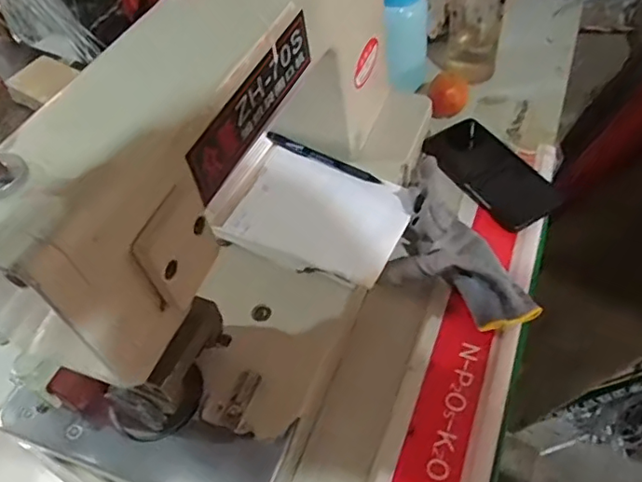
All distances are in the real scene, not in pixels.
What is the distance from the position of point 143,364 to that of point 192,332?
0.074 metres

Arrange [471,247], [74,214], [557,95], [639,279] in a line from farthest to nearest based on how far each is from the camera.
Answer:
[639,279]
[557,95]
[471,247]
[74,214]

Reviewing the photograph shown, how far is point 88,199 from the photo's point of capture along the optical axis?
0.280 metres

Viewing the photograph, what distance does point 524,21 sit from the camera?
2.840ft

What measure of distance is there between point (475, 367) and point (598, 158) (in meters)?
0.641

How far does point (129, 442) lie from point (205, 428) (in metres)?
0.062

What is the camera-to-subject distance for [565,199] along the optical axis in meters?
1.111

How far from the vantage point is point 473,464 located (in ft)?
1.512

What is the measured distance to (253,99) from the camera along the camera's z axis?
389 mm

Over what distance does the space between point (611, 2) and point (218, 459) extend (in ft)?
3.235

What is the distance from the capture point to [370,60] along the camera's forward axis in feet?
1.893

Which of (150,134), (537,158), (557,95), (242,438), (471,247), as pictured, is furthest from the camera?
(557,95)

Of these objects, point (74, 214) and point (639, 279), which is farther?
point (639, 279)

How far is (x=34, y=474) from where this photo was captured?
462mm

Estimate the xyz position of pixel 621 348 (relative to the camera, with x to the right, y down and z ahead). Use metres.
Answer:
(0.584, 0.209, 1.072)

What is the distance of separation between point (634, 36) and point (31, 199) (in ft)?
3.390

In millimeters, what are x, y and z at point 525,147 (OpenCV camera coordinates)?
(245, -112, 665)

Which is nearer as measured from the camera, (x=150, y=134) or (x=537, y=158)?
(x=150, y=134)

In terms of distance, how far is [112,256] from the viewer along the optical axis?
0.298 metres

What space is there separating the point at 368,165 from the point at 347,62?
0.108 metres

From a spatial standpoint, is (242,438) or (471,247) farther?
(471,247)

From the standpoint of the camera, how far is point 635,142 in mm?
922

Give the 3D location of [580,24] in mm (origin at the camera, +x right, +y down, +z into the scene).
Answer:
(464, -386, 985)
